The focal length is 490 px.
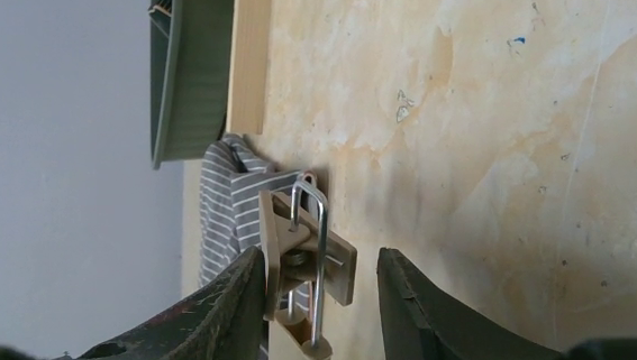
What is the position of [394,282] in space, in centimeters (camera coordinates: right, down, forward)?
(1.8, 2.3, 11.1)

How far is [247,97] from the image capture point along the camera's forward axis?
351mm

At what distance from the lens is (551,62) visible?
4.58 inches

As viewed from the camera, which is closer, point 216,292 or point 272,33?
point 216,292

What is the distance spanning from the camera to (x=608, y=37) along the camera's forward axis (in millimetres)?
102

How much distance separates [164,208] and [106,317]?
0.19 m

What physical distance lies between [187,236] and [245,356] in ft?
2.18

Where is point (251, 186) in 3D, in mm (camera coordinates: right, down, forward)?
(-40, 4, 291)

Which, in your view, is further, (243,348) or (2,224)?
(2,224)

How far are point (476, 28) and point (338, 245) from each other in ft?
0.25

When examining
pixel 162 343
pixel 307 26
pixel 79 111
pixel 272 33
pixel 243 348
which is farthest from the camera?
pixel 79 111

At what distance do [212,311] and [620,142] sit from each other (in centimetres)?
8.9

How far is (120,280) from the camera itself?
30.73 inches

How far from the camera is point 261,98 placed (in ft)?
1.16

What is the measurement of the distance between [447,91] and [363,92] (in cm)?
6.0

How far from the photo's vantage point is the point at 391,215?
0.18 m

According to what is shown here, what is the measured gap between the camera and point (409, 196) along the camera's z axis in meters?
0.17

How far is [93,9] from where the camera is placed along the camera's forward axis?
801mm

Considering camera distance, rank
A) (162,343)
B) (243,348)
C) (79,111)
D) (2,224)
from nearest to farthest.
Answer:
1. (162,343)
2. (243,348)
3. (2,224)
4. (79,111)

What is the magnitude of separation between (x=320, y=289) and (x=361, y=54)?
0.369 ft

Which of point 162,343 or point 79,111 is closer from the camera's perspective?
point 162,343

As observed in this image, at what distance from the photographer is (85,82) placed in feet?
2.58

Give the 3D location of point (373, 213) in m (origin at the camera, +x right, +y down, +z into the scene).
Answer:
(0.023, 0.014, 0.197)
